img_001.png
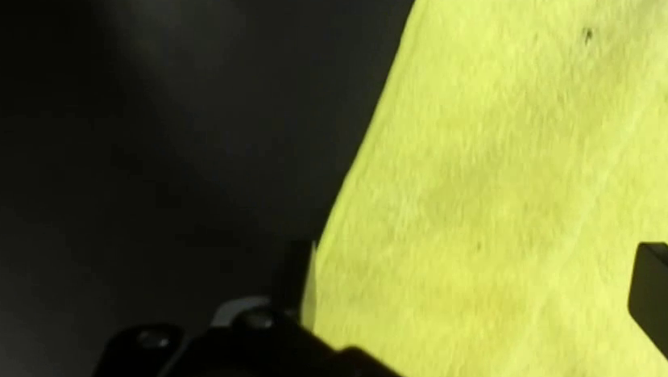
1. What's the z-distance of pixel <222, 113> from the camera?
24.4 cm
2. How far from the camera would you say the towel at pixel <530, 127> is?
25.8 cm
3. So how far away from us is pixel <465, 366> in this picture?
25.4 cm
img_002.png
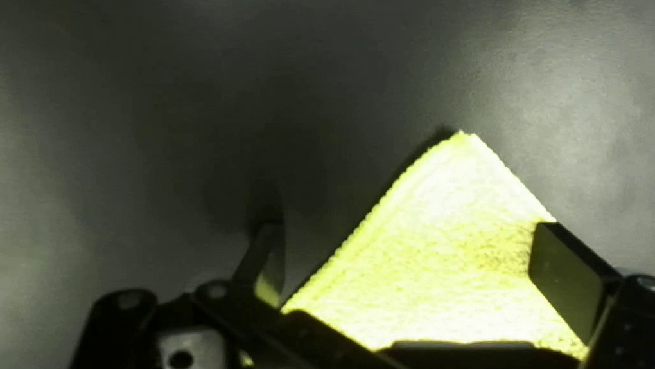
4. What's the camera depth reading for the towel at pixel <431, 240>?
16.6 cm
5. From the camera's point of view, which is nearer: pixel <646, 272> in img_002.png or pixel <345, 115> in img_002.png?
Pixel <345, 115> in img_002.png
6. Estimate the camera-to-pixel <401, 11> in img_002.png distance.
14.8 cm
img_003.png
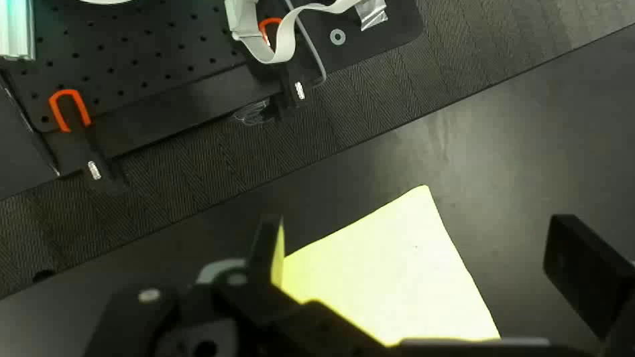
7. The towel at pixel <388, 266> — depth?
74.4 cm
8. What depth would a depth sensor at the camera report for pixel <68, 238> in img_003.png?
127.0 cm
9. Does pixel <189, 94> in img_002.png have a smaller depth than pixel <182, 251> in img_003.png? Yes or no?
Yes
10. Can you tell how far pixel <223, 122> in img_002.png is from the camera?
15.0 cm
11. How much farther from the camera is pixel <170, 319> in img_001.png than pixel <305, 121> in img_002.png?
8.7 cm
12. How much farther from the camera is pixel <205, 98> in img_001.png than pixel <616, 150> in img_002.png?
7.6 cm
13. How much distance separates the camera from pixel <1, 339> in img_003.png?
62.1 cm
